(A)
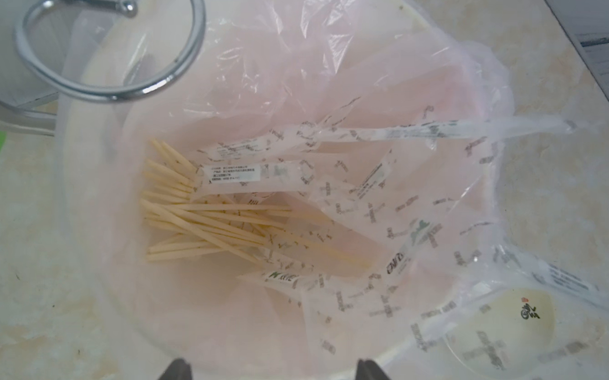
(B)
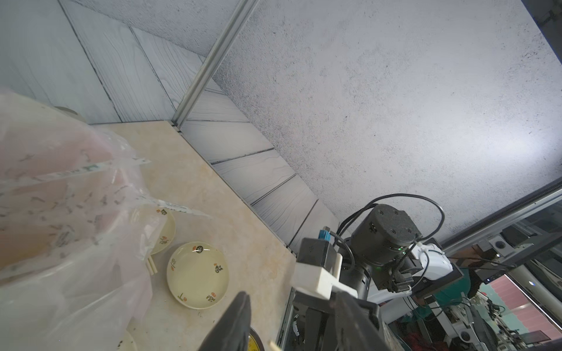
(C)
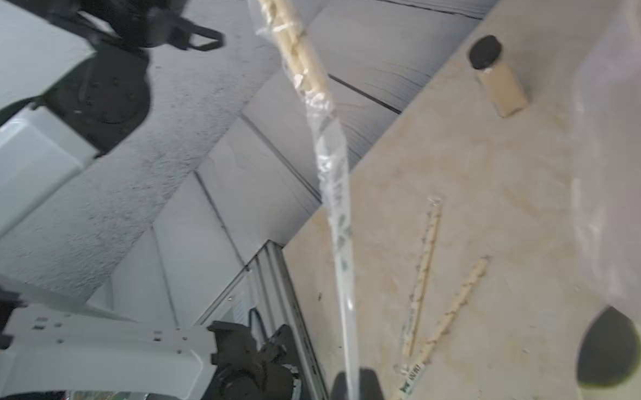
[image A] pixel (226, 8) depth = 16.7 cm
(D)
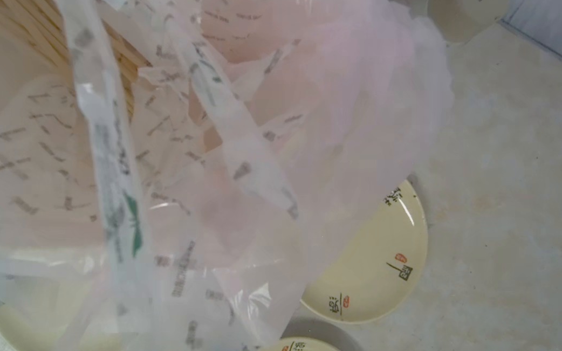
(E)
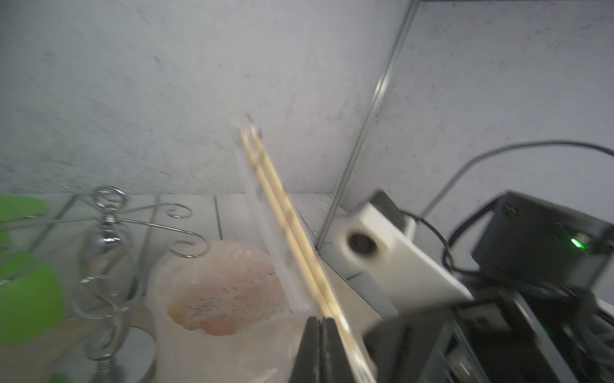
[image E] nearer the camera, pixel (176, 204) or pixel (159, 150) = pixel (159, 150)
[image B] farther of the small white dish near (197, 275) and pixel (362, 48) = pixel (362, 48)
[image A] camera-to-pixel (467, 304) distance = 14.2 cm
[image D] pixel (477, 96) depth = 41.0 cm
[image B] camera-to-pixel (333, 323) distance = 20.4 cm
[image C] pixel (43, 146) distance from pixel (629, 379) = 48.6 cm
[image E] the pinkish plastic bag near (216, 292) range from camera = 37.9 cm
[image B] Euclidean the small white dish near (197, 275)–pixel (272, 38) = 67.3 cm
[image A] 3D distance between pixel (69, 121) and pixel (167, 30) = 6.3 cm
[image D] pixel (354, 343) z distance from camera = 36.9 cm
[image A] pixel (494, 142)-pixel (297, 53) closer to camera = pixel (494, 142)
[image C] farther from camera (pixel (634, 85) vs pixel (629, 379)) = pixel (629, 379)
